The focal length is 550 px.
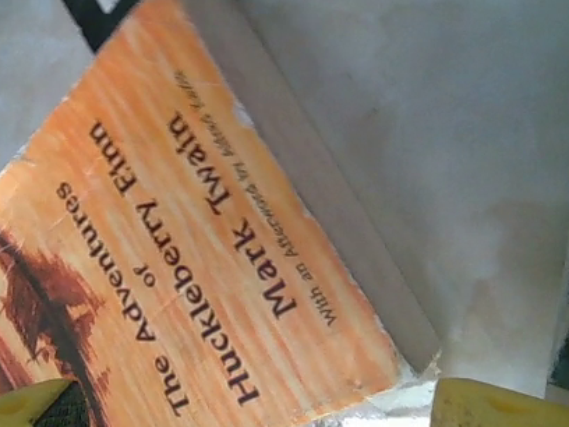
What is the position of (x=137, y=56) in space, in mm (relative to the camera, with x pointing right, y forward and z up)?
(-36, 132, 39)

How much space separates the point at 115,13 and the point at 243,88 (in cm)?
5.5

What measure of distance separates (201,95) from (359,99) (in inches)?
1.46

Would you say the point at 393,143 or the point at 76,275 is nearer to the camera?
the point at 393,143

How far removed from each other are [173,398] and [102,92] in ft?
0.28

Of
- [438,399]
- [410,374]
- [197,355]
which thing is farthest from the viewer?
[197,355]

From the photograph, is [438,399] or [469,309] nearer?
[438,399]

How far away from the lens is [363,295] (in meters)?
0.12

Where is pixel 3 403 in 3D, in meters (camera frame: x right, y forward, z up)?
(-0.042, 0.079, -0.028)

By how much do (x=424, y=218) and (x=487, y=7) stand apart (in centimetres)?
4.6

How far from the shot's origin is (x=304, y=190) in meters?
0.12

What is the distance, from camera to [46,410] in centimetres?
7.7

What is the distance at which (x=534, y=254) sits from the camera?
116mm

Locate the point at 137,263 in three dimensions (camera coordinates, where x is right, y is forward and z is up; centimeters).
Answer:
(-4.0, 14.8, -1.3)

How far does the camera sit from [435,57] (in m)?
0.12

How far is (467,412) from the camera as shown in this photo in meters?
0.08

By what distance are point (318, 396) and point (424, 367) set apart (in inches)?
0.99

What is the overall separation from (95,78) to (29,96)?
0.08 m

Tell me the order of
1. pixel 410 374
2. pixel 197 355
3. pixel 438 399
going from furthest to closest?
pixel 197 355 → pixel 410 374 → pixel 438 399

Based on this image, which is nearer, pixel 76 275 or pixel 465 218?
pixel 465 218

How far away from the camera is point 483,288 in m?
0.12

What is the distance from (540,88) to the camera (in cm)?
11.0

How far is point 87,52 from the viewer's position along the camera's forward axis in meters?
0.18
